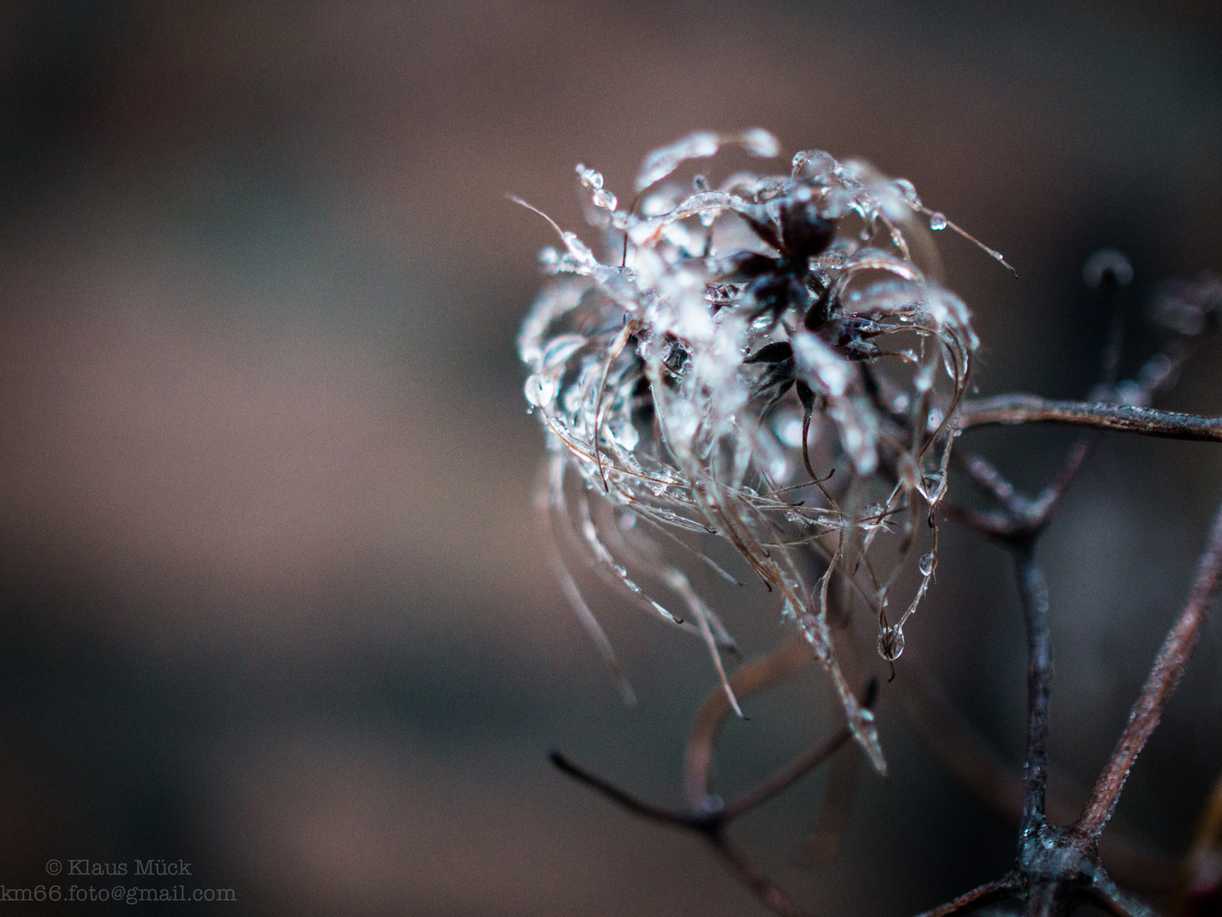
How long is it, the twig at x=1034, y=683? A rough figure will do. Tell me briefly.
Somewhere around 2 cm.
camera to the twig at x=1034, y=683 distance pls
A rough figure will do. Tell me briefly.
6 cm, roughly.
